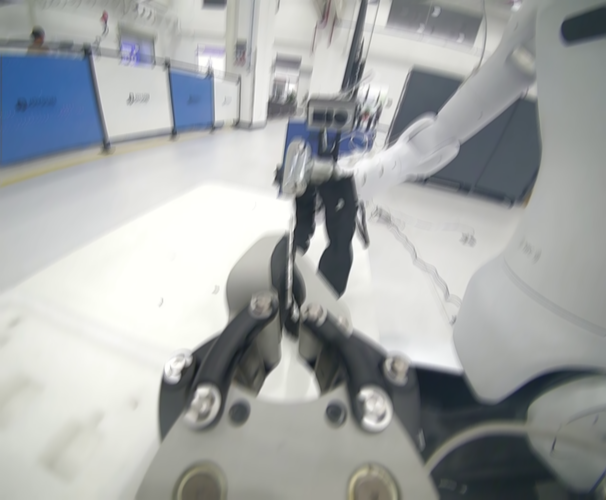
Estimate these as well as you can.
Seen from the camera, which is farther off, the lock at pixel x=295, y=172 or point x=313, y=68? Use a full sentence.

Between the lock at pixel x=295, y=172 and point x=313, y=68, the object deeper in the scene is point x=313, y=68.

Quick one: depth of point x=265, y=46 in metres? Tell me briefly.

The depth at point x=265, y=46 is 4.54 meters.

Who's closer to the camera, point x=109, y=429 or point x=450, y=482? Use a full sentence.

Looking at point x=109, y=429 and point x=450, y=482, the camera sits closer to point x=109, y=429.

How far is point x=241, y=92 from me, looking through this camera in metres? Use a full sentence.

The estimated depth of point x=241, y=92 from the camera is 5.00 meters.

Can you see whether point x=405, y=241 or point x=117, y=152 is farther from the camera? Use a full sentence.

In this photo, of point x=405, y=241 and point x=117, y=152, the more distant one is point x=117, y=152.

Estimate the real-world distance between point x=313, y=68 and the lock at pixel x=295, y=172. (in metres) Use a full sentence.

Taking depth into account, point x=313, y=68 and the lock at pixel x=295, y=172 are 7.46 meters apart.

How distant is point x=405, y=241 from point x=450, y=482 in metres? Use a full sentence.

Taking depth into account, point x=450, y=482 and point x=405, y=241 are 1.87 meters apart.

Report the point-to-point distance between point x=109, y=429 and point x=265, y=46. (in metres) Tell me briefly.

Straight-line distance, point x=109, y=429 to point x=265, y=46: 6.27 meters.

